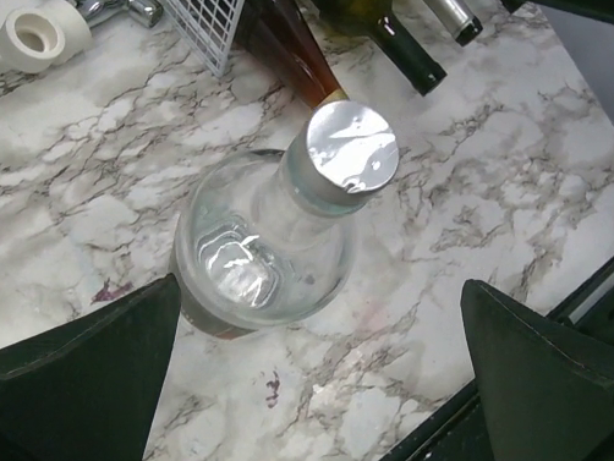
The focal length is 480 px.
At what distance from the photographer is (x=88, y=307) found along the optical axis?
0.334 meters

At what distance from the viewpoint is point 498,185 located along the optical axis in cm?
47.9

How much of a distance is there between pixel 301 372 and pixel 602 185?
1.365 ft

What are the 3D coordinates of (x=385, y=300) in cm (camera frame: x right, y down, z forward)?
(6.7, 5.9, 40.4)

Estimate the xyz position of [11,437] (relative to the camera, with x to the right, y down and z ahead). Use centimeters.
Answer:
(-4.6, 3.3, 7.8)

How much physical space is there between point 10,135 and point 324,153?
296 millimetres

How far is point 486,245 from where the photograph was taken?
45.3 cm

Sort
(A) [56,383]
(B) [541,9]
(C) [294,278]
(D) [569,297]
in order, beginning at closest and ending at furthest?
(A) [56,383] < (C) [294,278] < (D) [569,297] < (B) [541,9]

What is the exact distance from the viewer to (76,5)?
36.7 centimetres

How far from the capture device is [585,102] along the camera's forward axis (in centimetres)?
56.0

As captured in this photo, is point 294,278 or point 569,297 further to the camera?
point 569,297

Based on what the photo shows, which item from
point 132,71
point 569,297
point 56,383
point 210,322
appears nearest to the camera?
point 56,383

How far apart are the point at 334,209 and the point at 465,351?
309 millimetres

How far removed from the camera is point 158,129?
0.383 metres

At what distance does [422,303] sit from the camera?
0.414 metres

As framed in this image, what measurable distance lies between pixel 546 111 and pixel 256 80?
0.338 metres

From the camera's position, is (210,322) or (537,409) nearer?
(537,409)

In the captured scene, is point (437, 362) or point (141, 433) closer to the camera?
point (141, 433)

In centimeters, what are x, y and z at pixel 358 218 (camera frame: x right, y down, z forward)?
(4.6, -1.1, 41.7)

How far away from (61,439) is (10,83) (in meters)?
0.346

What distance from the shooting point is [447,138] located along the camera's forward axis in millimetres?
473

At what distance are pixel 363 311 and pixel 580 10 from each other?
0.259 m

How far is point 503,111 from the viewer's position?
51.0cm
